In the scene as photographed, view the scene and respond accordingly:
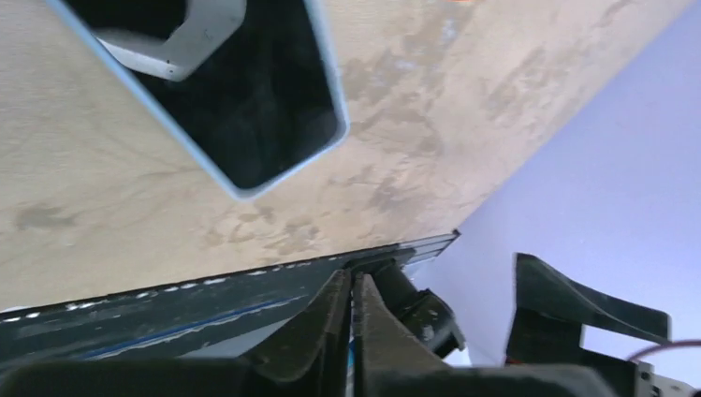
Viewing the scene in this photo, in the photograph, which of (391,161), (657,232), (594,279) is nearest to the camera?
(391,161)

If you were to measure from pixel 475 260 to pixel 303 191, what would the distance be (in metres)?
0.595

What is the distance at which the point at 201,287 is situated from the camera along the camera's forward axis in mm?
311

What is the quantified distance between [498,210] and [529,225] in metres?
0.064

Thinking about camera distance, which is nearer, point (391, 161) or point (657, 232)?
point (391, 161)

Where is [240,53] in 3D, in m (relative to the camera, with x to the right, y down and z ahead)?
(-0.046, -0.061, 0.174)

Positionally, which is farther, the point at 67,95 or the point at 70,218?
the point at 70,218

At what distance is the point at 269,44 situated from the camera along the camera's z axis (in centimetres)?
17.9

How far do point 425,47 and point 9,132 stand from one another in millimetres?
211

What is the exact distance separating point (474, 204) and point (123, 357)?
0.585 meters

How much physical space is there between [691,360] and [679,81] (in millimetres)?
455

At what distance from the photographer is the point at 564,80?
1.609 ft

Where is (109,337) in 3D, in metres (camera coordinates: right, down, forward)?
(-0.163, 0.094, 0.277)

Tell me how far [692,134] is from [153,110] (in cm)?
77.6

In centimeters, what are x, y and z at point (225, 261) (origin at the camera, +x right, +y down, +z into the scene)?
(-9.4, 4.8, 30.8)

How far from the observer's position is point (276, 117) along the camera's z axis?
0.215 meters

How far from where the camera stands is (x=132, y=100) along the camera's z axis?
16.2 centimetres

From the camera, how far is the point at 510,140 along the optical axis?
54.8cm

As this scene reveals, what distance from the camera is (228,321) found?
15.15 inches

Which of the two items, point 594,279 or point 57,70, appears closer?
point 57,70

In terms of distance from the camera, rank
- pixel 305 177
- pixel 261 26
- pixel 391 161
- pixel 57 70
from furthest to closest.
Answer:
1. pixel 391 161
2. pixel 305 177
3. pixel 261 26
4. pixel 57 70

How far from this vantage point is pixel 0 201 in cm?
16.1

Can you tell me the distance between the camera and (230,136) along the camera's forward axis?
206mm
